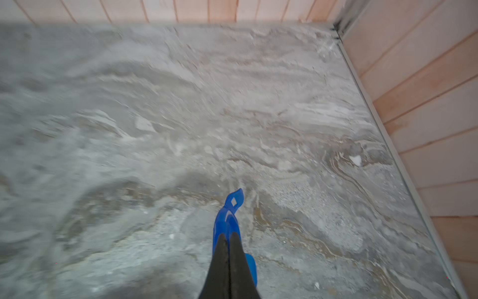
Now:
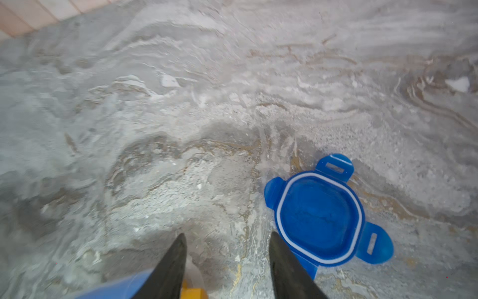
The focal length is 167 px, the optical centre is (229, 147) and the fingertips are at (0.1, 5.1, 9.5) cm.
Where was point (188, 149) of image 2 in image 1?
[162, 197]
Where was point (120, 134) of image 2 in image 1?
[80, 176]
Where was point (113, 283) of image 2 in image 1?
out of view
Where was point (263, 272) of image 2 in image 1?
out of view
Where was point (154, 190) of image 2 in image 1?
[120, 242]
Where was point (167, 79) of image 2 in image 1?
[142, 122]
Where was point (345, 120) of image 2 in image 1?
[292, 179]
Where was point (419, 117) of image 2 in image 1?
[336, 181]
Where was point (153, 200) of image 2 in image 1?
[118, 253]
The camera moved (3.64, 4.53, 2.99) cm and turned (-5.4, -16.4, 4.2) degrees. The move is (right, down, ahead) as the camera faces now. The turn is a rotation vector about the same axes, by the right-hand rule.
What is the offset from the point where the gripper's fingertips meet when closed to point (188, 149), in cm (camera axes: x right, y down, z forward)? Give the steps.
Match in image 1: (162, 197)
Lens distortion: small, but non-square pixels can throw off triangulation
Depth by eye ≈ 23.3 cm
Right of the camera = (x - centre x) * depth / focal length = (188 - 229) * 23.3 / 167 = -5.7 cm
Down from the camera = (y - centre y) * depth / focal length = (149 - 147) * 23.3 / 167 = 0.3 cm
From the fingertips = (right, down, depth) - fingertips = (-5.7, 0.3, 23.3) - (0.1, 5.1, 9.5) = (-5.8, -4.8, 13.8) cm
Between the fingers? no
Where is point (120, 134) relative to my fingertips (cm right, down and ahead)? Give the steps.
Match in image 1: (80, 176)
Lens distortion: small
With the camera's turn undone = (80, 176) rotated by (5.4, 16.4, -4.2) degrees = (153, 164)
Disparity in x = 153 - 120 = 33 px
Pixels from centre = 153 - 229 = -76 px
Depth = (focal length * move right - pixels from centre * move ahead) / disparity = (167 * 3.64 - (-76) * 2.99) / 33 = (607.88 - (-227.24)) / 33 = 835.12 / 33 = 25.3 cm
Right of the camera ≈ -16.5 cm
Down from the camera ≈ -1.8 cm
From the fingertips = (right, down, depth) - fingertips = (-16.5, -1.8, 25.3) - (0.1, 5.1, 9.5) = (-16.6, -6.9, 15.8) cm
Between the fingers? no
